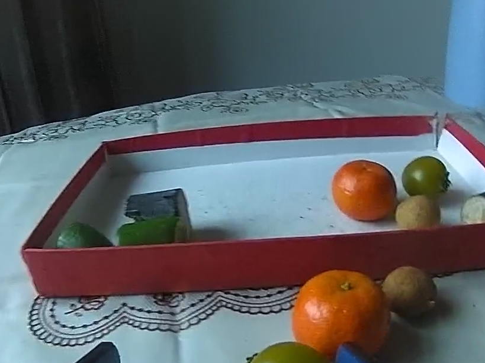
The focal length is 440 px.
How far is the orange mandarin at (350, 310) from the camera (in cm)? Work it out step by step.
Physical size ≈ 4.2 cm
Edge pixels: (291, 320), (388, 305)
Apparent size = √((388 - 291)² + (320 - 305)²) = 98 px
Distance = focal length × physical size / apparent size = 440 × 4.2 / 98 = 18.9 cm
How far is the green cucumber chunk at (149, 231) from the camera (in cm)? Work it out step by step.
Physical size ≈ 3.8 cm
Edge pixels: (117, 234), (185, 228)
Apparent size = √((185 - 117)² + (234 - 228)²) = 68 px
Distance = focal length × physical size / apparent size = 440 × 3.8 / 68 = 24.6 cm
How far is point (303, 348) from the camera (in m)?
0.157
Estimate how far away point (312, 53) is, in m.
1.163
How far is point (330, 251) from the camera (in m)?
0.223
